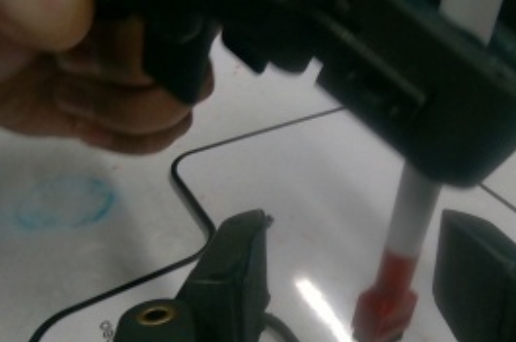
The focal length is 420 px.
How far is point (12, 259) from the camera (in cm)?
19.9
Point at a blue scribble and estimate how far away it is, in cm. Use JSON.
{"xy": [69, 201], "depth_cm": 22.9}
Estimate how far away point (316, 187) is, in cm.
24.8
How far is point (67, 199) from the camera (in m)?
0.230
